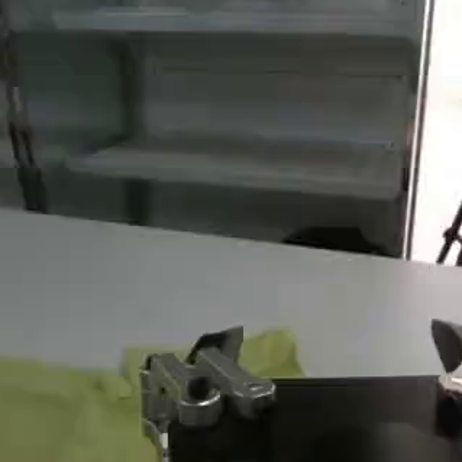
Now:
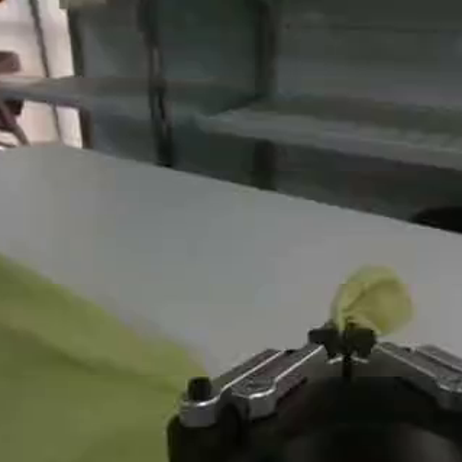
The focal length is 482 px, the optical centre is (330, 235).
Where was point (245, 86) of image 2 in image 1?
[114, 127]
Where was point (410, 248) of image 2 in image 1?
[285, 263]
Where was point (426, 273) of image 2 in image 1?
[298, 280]
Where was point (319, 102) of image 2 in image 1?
[189, 138]
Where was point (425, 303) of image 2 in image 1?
[299, 301]
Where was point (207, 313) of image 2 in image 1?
[128, 331]
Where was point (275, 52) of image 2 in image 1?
[141, 93]
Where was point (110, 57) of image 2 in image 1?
out of view
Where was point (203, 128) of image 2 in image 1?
[74, 170]
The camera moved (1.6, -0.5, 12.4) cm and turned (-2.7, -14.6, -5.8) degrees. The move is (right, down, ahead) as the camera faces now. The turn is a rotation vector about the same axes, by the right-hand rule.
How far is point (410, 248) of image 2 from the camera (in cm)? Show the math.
In image 1: (285, 263)
Lens distortion: small
Corrected for the turn = (285, 263) rotated by (2.7, 14.6, 5.8) degrees = (407, 242)
Shift in y = 242 - 248 = -6 px, too small to triangulate
Depth by eye ≈ 46.6 cm
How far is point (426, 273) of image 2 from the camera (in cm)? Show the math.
In image 1: (298, 280)
Lens distortion: small
Corrected for the turn = (298, 280) rotated by (2.7, 14.6, 5.8) degrees = (418, 260)
Shift in y = 260 - 273 = -13 px
Pixels from centre = 260 - 235 = 25 px
Depth = (focal length · move down - pixels from centre · move ahead) / shift = (482 · (-0.5) - 25 · 12.4) / (-13) = (-241 - 310) / (-13) = -551 / (-13) = 42.4 cm
